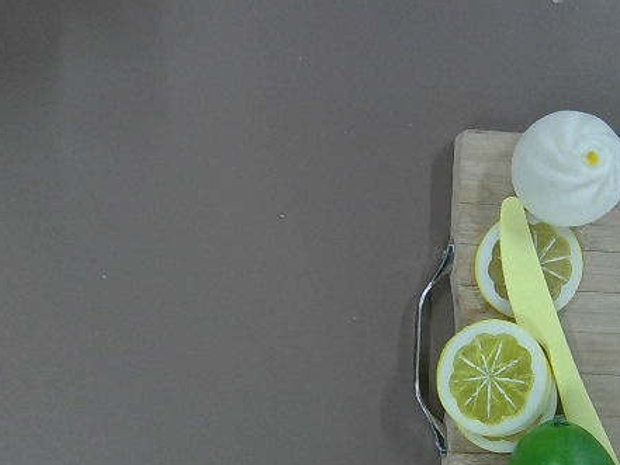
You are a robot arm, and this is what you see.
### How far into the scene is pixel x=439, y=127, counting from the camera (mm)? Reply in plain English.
Relative to the camera, pixel x=439, y=127 sits at a depth of 372 millimetres.

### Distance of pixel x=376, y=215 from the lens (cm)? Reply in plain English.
From the viewpoint of this photo, pixel x=376, y=215 is 36.7 centimetres away.

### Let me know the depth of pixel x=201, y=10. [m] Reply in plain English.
From the lens, pixel x=201, y=10 is about 0.373 metres away.

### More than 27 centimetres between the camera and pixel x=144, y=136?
yes

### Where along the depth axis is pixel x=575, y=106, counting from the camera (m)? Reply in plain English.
In this image, the depth of pixel x=575, y=106 is roughly 0.375 metres.

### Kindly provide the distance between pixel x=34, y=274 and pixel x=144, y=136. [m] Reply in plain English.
Straight-line distance, pixel x=34, y=274 to pixel x=144, y=136: 0.095 metres.

